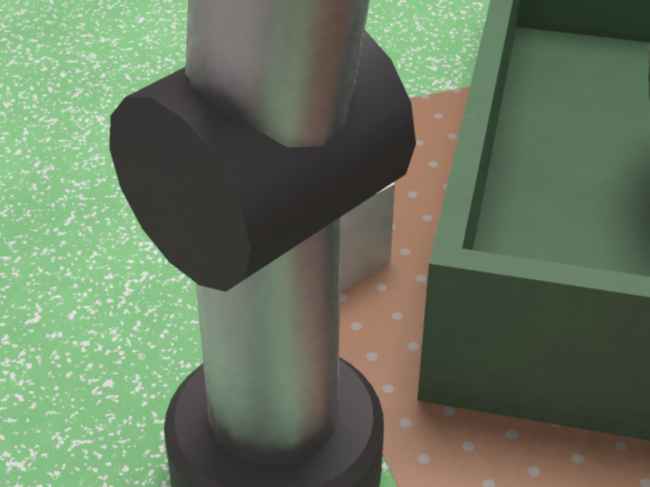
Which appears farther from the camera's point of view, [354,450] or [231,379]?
[354,450]

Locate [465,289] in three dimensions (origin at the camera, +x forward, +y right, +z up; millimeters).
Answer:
(424, 51, -17)

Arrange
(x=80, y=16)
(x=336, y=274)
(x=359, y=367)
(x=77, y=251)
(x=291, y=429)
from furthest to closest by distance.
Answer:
(x=80, y=16)
(x=77, y=251)
(x=359, y=367)
(x=291, y=429)
(x=336, y=274)

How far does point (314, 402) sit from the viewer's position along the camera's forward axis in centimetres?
38.9

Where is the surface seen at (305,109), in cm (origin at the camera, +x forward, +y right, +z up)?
(30.1, -0.5, 3.5)

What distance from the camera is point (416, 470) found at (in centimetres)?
44.3

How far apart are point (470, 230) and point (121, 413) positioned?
0.157 metres

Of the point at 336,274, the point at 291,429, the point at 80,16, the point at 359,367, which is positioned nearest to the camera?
the point at 336,274

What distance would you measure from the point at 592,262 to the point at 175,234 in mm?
253

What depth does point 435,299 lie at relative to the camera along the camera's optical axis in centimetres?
43.1

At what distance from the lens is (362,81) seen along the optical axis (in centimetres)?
32.5

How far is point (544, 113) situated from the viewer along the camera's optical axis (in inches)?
24.12

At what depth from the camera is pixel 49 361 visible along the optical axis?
48.5 cm

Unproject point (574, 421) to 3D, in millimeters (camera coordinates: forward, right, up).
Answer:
(457, 97, -70)

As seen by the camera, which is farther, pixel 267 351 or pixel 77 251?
pixel 77 251

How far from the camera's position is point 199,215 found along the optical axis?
1.044 feet

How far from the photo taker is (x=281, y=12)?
10.87 inches

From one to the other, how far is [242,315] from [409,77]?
31.8 cm

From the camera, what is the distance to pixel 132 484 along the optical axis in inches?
17.28

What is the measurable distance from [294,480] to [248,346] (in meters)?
0.061

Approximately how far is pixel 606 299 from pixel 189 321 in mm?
182

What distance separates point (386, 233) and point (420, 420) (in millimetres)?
93

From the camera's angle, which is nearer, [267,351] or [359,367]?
[267,351]
